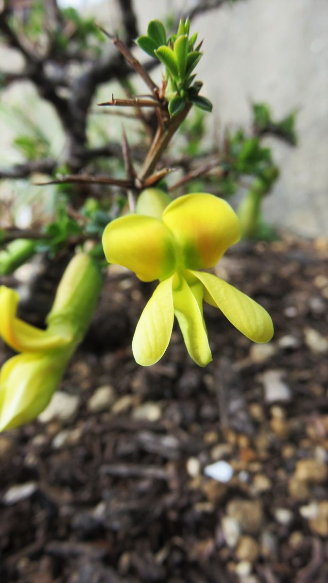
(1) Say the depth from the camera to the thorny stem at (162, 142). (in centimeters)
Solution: 6.0 centimeters
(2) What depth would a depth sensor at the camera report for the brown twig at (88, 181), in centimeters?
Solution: 6.4 centimeters
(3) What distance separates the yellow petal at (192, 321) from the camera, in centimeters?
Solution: 6.1 centimeters
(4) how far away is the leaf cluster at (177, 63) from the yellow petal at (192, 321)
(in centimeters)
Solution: 3.3 centimeters
